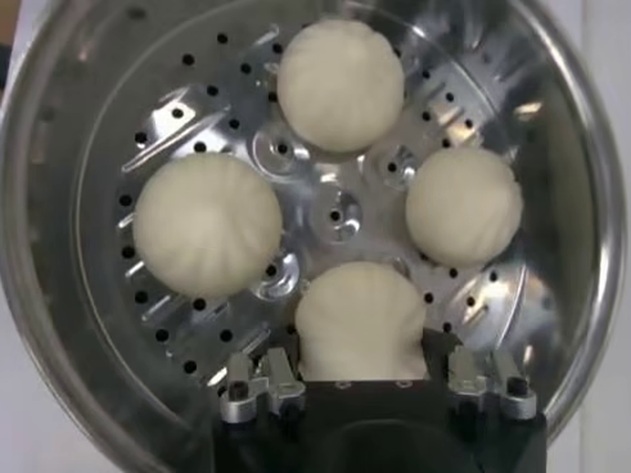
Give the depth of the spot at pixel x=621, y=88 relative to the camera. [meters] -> The spot at pixel x=621, y=88 appears at a camera distance of 0.47 meters.
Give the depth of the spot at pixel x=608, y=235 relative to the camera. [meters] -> The spot at pixel x=608, y=235 appears at a camera distance of 0.22 meters.
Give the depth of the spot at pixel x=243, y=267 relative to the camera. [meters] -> The spot at pixel x=243, y=267 appears at a camera distance of 0.20 meters.
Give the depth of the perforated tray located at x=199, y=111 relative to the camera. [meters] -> The perforated tray located at x=199, y=111 appears at a camera distance of 0.25 meters.
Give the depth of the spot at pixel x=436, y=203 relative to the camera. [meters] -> The spot at pixel x=436, y=203 appears at a camera distance of 0.23 meters.
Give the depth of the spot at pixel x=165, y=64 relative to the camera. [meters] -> The spot at pixel x=165, y=64 appears at a camera distance of 0.25 meters.
